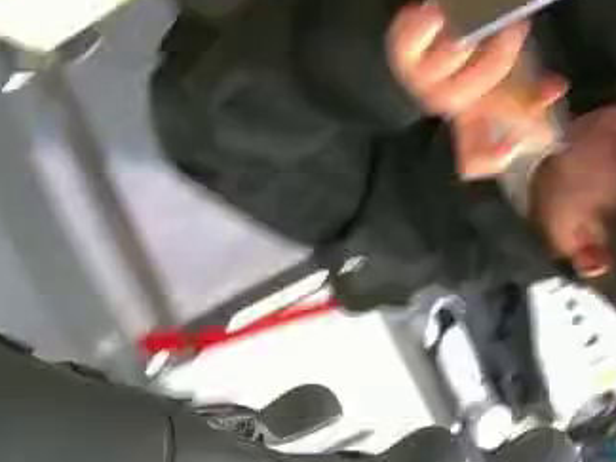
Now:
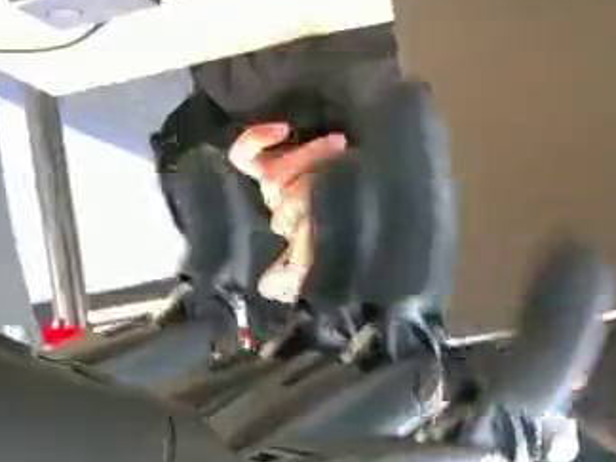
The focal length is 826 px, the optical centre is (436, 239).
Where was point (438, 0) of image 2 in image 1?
out of view
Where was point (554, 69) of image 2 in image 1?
out of view
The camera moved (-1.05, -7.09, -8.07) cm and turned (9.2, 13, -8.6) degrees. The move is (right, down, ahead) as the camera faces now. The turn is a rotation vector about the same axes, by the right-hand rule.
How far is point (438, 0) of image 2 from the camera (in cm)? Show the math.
In image 1: out of view, so can't triangulate
Estimated depth ≈ 35.2 cm
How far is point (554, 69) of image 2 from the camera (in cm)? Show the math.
In image 1: out of view, so can't triangulate
Estimated depth ≈ 33.1 cm
